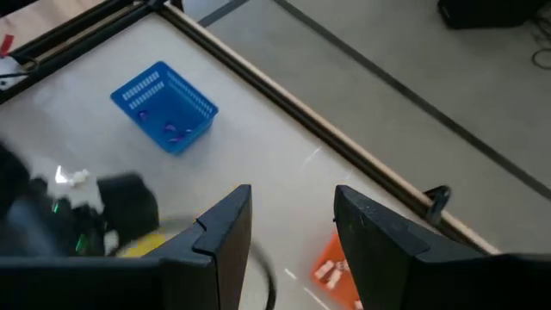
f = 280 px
- Which is the closer of the two, the spot at pixel (393,105) or the blue basket at (164,108)? Tell me briefly.
- Looks like the blue basket at (164,108).
- Depth to the spot at pixel (269,230), please. Tell me briefly.
- Maybe 0.461 m.
- depth of the spot at pixel (29,120)
Tell me briefly.
- Looks like 0.493 m.
- How far from the blue basket at (164,108) is the spot at pixel (257,62)? Tell me briefly.
- I'd say 1.231 m.
- What's the range from the camera to the spot at pixel (102,121)? Tell me briefly.
- Depth: 0.508 m.
- Give me the direct distance from the spot at pixel (269,230) to the spot at pixel (393,105). Tell me briefly.
- About 1.450 m.
